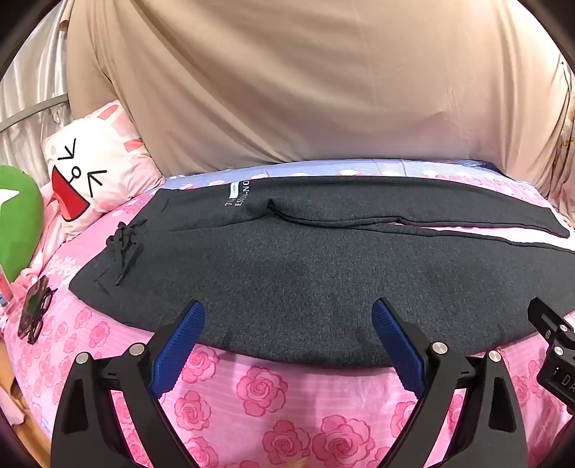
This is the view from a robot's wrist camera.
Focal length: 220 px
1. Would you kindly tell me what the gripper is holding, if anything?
The gripper does not appear to be holding anything.
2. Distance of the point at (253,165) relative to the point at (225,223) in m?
0.300 m
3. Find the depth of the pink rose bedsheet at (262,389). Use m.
0.125 m
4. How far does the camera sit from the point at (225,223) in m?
0.301 m
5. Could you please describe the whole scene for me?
A large piece of dark cloth is spread out on a bed covered with a pink floral sheet. A pillow with a cartoon face and a green cushion are on the left, and beige curtains hang behind the bed. Black gripper parts with blue pads reach in from the bottom of the view.
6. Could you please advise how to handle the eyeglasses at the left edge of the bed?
Gently, without pressing the lenses.
